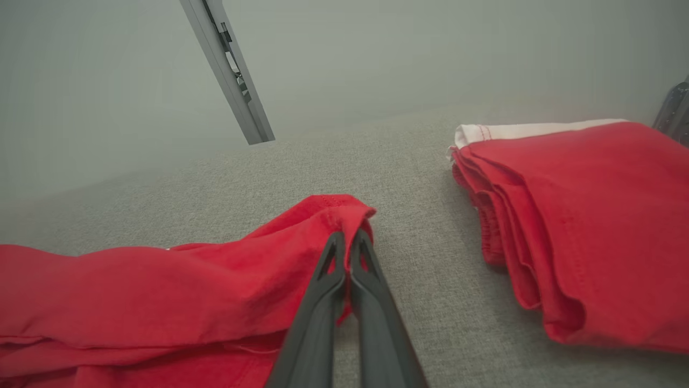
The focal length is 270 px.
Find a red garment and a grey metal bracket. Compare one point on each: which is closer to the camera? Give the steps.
Red garment: at (579, 192), depth ≈ 12.6 cm
Grey metal bracket: at (206, 15), depth ≈ 50.7 cm
Comparison: 12.6 < 50.7
Answer: red garment
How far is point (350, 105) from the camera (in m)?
0.618
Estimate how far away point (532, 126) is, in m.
0.175
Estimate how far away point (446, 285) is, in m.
0.149
